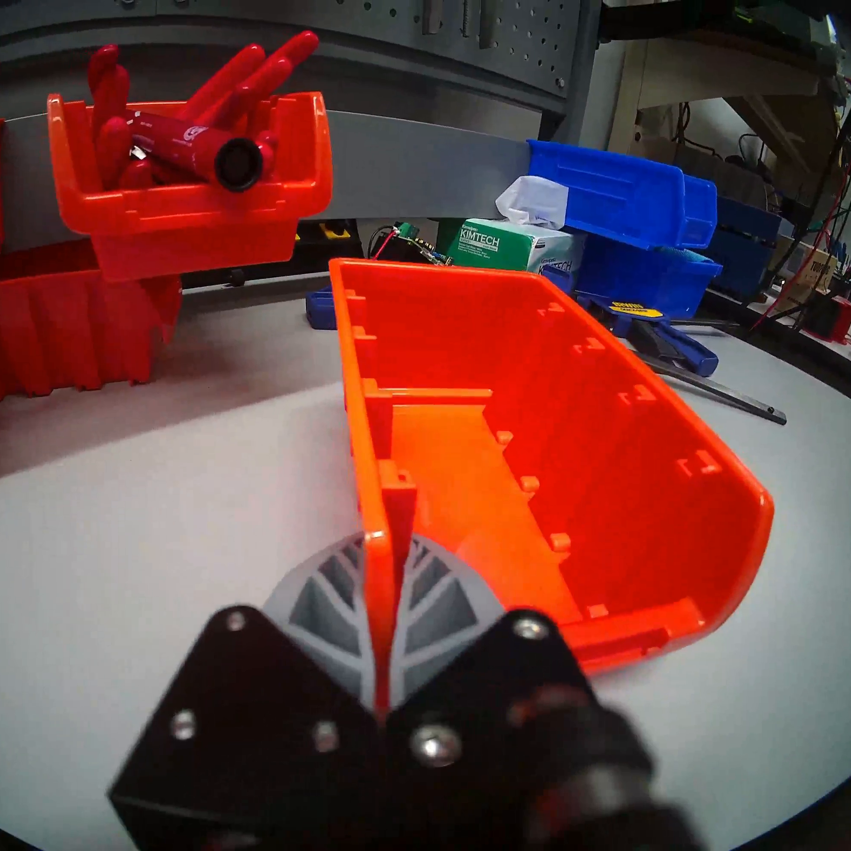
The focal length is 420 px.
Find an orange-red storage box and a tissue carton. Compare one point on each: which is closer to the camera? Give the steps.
Orange-red storage box: pixel (669, 542), depth ≈ 12.2 cm
Tissue carton: pixel (482, 243), depth ≈ 40.6 cm
Comparison: 12.2 < 40.6
Closer to the camera: orange-red storage box
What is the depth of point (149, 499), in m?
0.171
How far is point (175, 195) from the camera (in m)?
0.137
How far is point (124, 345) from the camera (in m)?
0.226
